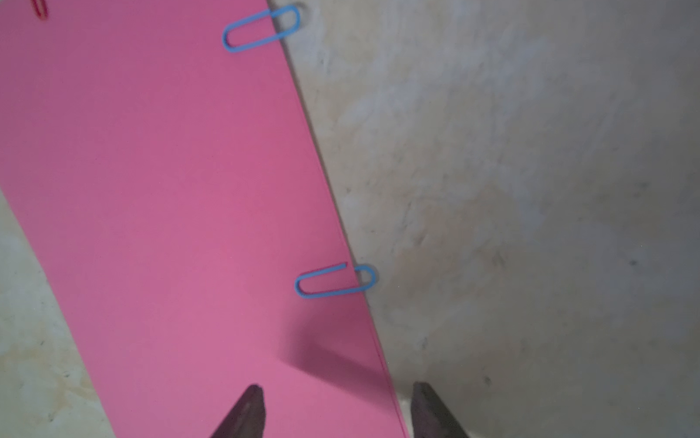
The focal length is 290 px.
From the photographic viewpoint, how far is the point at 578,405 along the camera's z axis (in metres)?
0.085

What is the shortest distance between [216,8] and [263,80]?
0.086ft

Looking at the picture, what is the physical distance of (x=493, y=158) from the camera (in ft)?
0.264

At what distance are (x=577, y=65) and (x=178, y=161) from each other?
123mm

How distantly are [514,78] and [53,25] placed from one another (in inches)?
6.42

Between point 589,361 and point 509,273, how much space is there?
30 mm

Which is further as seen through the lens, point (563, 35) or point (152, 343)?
point (152, 343)

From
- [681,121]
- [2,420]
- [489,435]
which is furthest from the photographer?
[2,420]

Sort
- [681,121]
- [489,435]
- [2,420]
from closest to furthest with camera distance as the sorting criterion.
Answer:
1. [681,121]
2. [489,435]
3. [2,420]

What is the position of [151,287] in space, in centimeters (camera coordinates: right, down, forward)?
(-8.3, 2.7, 12.0)

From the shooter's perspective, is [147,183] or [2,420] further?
[2,420]

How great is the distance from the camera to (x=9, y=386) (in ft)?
0.529

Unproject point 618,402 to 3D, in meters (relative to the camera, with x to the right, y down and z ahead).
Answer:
(0.074, 0.047, 0.082)

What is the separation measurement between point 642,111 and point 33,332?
0.259 metres

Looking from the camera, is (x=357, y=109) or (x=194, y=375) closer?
(x=357, y=109)

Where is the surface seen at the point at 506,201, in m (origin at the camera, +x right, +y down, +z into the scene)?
(0.042, -0.004, 0.081)

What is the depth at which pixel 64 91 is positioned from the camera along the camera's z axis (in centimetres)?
11.4

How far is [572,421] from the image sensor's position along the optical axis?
0.283 feet

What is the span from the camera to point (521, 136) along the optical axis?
78 mm

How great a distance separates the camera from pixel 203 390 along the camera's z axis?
12.2cm

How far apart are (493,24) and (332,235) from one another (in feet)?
0.225

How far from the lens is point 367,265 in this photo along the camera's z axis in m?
0.094

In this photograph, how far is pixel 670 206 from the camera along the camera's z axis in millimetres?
73
